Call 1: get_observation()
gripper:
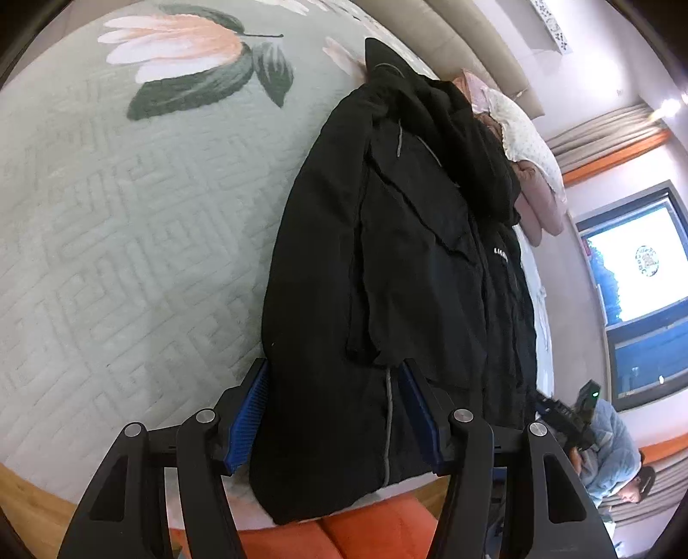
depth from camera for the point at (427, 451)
Looks like 7.0 cm.
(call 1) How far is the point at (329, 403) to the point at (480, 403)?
About 18.9 cm.
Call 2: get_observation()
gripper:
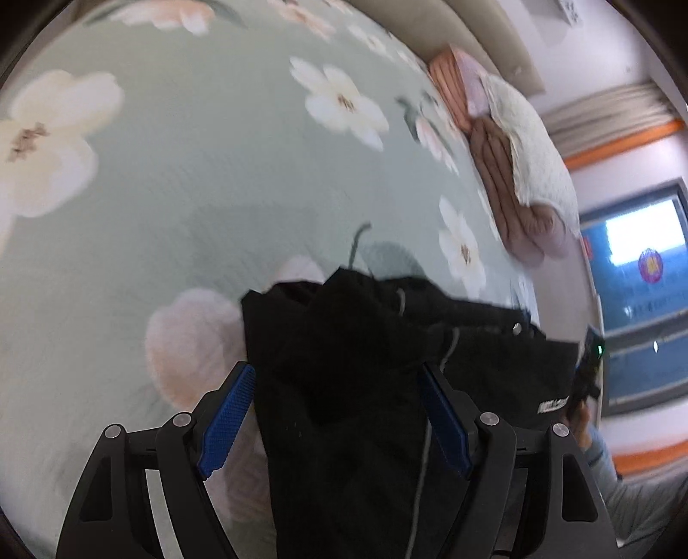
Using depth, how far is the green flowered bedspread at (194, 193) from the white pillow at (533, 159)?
Roughly 99.8 cm in a straight line.
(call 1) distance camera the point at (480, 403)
Its depth is about 22.3 cm.
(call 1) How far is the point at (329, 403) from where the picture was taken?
Approximately 12.1 cm.
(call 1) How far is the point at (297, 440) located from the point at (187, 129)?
It comes to 18.6 cm.
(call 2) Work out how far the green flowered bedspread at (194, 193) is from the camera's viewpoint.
Roughly 16.4 cm from the viewpoint.
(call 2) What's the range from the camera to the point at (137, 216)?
The camera is 13.4 cm from the point at (137, 216).
